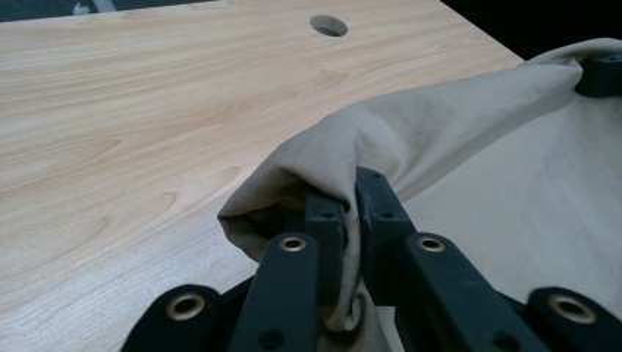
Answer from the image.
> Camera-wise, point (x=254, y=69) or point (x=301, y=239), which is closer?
Point (x=301, y=239)
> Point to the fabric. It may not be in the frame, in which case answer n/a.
(x=411, y=140)
